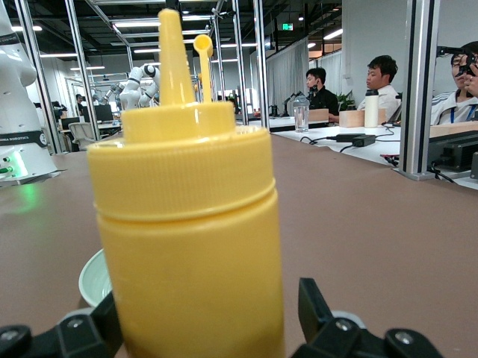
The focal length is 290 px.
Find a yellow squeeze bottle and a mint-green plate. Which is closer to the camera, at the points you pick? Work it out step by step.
Yellow squeeze bottle: at (184, 186), depth ≈ 7.7 cm
Mint-green plate: at (93, 283), depth ≈ 28.1 cm
Compare the depths: 7.7 < 28.1
Closer: yellow squeeze bottle
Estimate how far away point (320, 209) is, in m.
0.468
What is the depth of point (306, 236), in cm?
37.8
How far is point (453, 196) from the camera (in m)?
0.475
